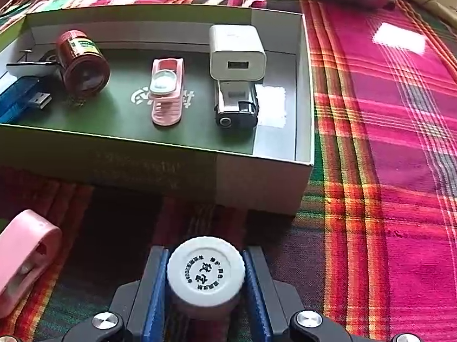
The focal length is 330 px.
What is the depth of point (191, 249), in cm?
11.4
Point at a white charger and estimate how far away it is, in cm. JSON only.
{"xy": [238, 58], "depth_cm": 18.8}
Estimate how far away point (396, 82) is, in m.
0.22
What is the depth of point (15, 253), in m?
0.12
